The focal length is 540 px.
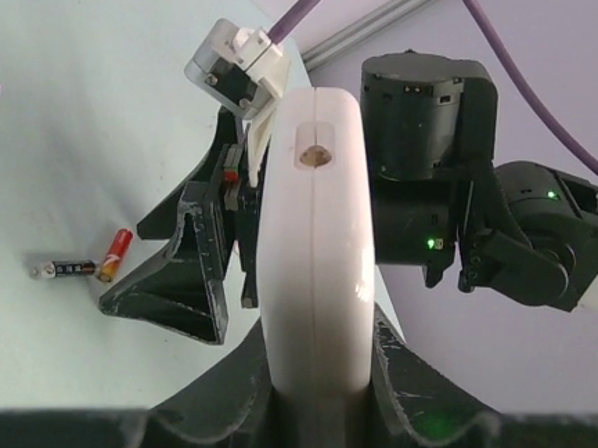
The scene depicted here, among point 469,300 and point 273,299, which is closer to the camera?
point 273,299

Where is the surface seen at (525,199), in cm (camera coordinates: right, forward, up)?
(12.5, 29.1, 1.3)

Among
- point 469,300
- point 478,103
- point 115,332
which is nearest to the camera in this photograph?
point 478,103

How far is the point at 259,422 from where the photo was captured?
0.078m

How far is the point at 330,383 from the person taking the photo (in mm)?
84

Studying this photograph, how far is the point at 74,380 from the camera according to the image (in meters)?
0.303

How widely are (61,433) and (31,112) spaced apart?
0.373 m

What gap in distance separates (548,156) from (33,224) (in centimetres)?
72.7

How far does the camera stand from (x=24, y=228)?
0.317 meters

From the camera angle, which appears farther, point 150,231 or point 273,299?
point 150,231

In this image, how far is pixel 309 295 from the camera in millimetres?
76

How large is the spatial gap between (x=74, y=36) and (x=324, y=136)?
40.5 cm

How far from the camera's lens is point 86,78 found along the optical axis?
423mm

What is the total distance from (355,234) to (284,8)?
2.916 feet

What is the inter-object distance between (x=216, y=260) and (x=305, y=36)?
77.6 cm

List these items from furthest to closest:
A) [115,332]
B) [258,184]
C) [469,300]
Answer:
[469,300], [115,332], [258,184]

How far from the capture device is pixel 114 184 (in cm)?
39.9

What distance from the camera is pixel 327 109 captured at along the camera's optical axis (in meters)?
0.099

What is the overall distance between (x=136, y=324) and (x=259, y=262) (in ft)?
0.995

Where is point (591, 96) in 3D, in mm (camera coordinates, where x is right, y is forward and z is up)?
(438, 781, 192)

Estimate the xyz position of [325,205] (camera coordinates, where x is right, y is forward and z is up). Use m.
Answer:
(0.004, 0.081, 0.003)

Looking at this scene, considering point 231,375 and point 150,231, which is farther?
point 150,231

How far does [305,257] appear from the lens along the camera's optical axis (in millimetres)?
76
